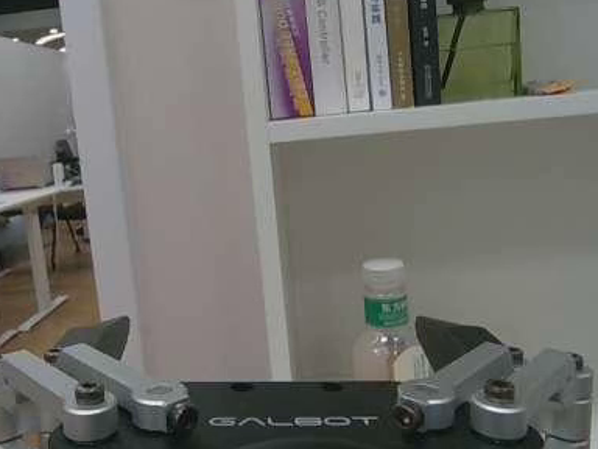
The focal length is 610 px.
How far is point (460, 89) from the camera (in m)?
0.629
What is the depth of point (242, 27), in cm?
52.4
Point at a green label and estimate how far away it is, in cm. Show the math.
Location: (383, 312)
Edge pixels: (366, 313), (407, 311)
Span in the image = √((407 − 366)² + (313 − 311)²) = 41 px
Physical span ≈ 3.7 cm
Distance from the camera = focal length × physical span ÷ span in the image = 610 × 3.7 ÷ 41 = 55.0 cm
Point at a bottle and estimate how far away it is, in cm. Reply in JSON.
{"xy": [386, 354], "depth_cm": 56.2}
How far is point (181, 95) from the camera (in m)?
0.788
